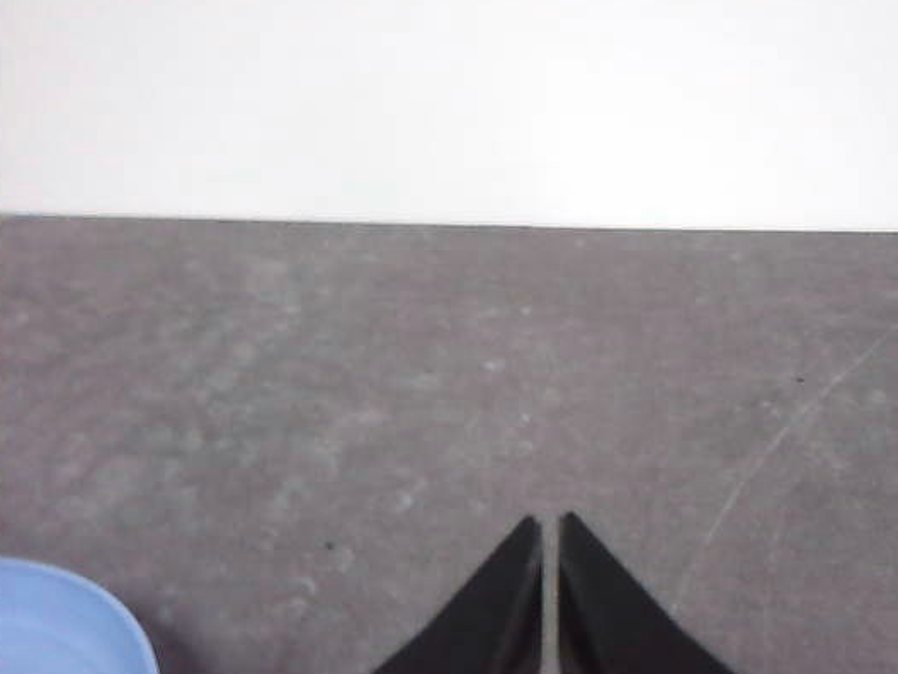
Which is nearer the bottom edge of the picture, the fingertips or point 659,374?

the fingertips

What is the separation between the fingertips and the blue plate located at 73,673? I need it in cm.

roughly 22.6 cm

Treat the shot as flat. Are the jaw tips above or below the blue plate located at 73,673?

above

